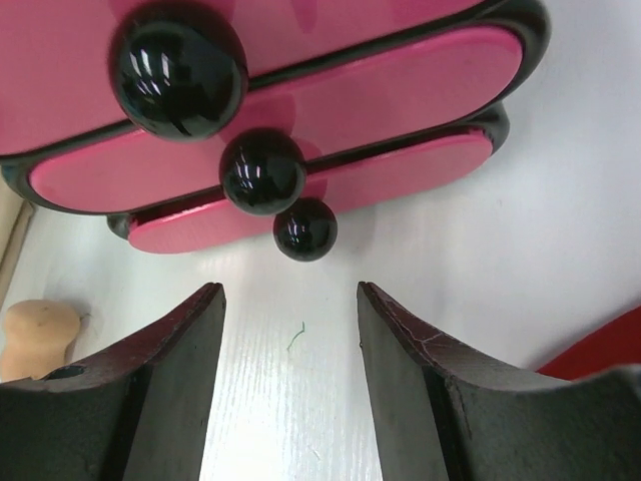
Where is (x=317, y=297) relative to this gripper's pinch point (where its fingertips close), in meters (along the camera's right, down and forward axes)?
(0.010, 0.013, 0.081)

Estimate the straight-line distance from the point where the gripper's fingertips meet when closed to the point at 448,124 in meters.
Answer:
0.091

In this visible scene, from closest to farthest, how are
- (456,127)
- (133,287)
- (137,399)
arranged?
1. (137,399)
2. (456,127)
3. (133,287)

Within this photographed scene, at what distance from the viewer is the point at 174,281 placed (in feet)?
0.814

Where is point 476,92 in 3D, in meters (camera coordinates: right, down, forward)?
(0.052, -0.050, 0.150)

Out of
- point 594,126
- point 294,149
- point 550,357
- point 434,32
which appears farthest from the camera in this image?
point 594,126

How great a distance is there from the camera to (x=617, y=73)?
0.228m

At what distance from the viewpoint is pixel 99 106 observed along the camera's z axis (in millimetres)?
117

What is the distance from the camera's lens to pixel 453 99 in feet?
0.495

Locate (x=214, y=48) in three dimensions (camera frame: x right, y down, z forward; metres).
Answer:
(-0.022, -0.039, 0.087)

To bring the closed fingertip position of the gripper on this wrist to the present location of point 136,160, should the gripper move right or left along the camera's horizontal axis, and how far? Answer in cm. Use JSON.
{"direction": "left", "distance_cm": 5.3}

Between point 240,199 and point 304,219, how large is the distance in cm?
5.3

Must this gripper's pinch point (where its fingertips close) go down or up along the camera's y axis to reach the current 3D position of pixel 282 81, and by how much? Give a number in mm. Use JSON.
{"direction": "up", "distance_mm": 63}

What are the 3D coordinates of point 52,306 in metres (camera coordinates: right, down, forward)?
(-0.152, 0.037, 0.235)

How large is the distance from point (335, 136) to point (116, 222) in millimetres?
116

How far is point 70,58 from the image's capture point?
0.098 m

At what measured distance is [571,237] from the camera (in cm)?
21.3

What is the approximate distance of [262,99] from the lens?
12.9cm

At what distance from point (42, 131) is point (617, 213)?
0.786 feet

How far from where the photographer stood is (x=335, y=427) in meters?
0.212

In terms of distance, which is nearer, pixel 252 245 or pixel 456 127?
pixel 456 127

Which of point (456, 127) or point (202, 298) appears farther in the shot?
point (456, 127)

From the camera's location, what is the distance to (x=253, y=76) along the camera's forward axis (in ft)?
0.388

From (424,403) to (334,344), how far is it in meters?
0.149

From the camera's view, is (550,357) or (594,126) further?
(594,126)

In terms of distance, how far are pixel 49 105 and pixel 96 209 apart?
2.78 inches

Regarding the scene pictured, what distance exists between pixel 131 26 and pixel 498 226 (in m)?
0.189
